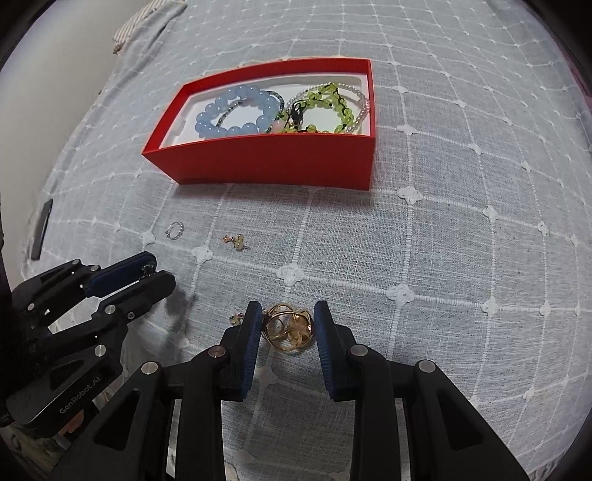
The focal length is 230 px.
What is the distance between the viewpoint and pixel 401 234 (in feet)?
0.45

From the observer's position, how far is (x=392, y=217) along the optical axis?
14.3 cm

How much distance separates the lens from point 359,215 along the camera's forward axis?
5.91 inches

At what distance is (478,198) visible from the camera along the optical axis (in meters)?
0.13

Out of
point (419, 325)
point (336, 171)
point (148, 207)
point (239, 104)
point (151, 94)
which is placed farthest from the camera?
point (151, 94)

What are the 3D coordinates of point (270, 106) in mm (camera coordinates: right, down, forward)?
(-15, -109, 147)

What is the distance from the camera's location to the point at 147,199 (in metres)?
0.21

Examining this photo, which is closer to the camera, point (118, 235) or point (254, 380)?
point (254, 380)

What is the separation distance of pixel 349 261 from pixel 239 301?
0.08m

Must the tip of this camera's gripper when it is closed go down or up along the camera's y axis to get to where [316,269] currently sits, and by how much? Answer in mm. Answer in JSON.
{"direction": "up", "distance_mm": 24}

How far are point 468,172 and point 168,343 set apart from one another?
0.28 m

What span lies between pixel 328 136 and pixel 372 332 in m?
0.12

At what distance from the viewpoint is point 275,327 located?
140mm

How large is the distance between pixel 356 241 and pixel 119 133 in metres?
0.45

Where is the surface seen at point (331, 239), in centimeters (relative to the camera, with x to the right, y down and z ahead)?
(2.8, -0.7, 15.0)

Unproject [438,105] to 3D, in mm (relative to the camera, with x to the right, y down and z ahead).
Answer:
(154, -150, 162)

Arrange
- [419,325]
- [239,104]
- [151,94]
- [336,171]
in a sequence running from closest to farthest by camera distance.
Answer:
[419,325] < [336,171] < [239,104] < [151,94]

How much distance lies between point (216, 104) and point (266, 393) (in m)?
0.23

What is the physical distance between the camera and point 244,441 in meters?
0.12

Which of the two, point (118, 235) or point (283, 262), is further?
point (118, 235)

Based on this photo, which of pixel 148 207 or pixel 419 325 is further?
pixel 148 207

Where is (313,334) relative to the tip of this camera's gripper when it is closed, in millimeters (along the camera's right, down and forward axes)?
(13, 15, 3)

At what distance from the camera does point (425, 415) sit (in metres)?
0.04

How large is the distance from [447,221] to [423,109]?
12.7cm

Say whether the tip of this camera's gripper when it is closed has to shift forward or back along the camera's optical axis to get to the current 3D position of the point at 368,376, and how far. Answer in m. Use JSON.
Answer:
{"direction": "back", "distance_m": 0.067}

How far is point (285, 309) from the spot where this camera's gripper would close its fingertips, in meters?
0.01

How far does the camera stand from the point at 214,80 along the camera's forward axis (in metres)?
0.17
